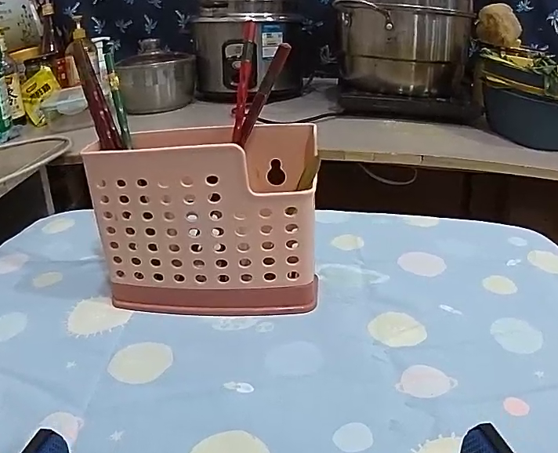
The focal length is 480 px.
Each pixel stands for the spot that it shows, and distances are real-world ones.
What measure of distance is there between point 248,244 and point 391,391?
0.515ft

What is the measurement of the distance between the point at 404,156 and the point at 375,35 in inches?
11.20

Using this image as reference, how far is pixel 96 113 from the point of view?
1.302 feet

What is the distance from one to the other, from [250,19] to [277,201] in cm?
70.9

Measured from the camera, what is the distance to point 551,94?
695 millimetres

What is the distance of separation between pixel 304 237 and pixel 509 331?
0.188m

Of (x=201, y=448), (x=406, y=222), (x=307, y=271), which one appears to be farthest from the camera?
(x=406, y=222)

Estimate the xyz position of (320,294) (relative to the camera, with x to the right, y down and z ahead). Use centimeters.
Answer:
(3.7, 6.0, 42.8)

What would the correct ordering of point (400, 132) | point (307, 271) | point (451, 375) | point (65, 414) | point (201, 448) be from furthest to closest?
point (400, 132) > point (307, 271) > point (451, 375) > point (65, 414) > point (201, 448)

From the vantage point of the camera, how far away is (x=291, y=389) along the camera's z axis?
32.1 cm

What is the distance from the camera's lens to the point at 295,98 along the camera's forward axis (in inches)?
42.15

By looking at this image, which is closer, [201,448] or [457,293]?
[201,448]

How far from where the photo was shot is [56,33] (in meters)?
1.122

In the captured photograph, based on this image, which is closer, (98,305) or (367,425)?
(367,425)

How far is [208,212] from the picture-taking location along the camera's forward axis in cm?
37.2

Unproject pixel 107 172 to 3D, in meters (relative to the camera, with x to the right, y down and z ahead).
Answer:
(-0.135, -0.045, 0.369)

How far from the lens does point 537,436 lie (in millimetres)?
264

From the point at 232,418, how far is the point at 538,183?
0.726 m

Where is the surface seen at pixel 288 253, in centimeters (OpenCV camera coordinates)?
(0.7, 2.1, 38.7)

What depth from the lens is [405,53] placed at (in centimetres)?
84.4

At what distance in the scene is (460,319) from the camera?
1.261 ft

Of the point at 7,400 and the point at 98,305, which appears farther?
the point at 98,305

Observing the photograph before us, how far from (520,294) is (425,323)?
11.3 cm
